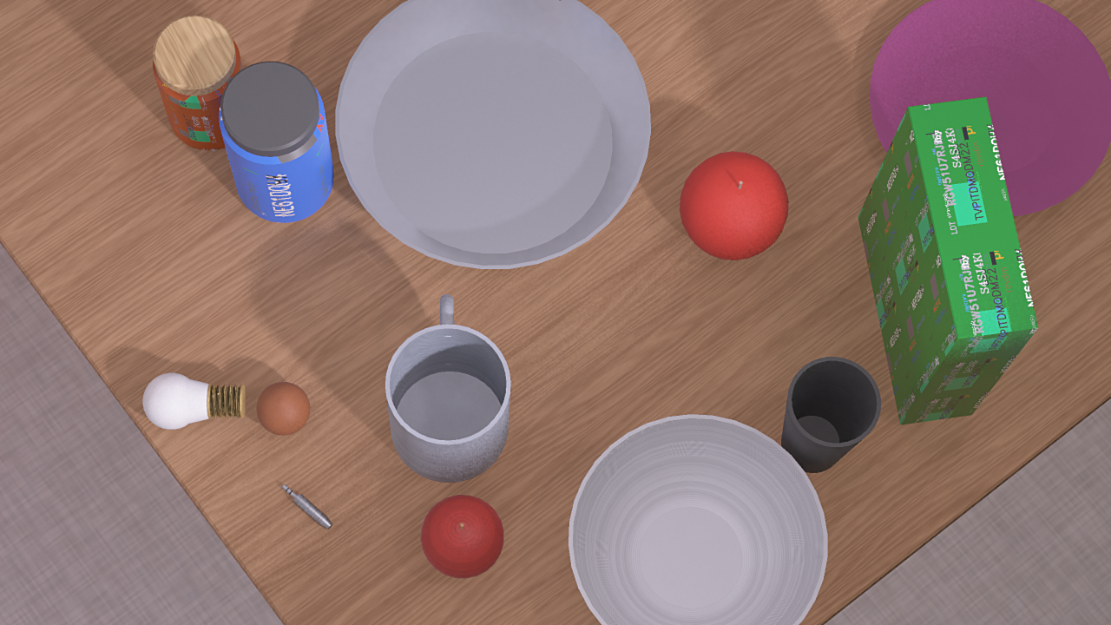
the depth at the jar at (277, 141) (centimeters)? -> around 163cm
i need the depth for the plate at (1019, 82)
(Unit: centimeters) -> around 182cm
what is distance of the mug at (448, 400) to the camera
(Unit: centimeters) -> around 172cm
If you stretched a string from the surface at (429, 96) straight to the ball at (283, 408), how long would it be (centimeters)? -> around 28cm
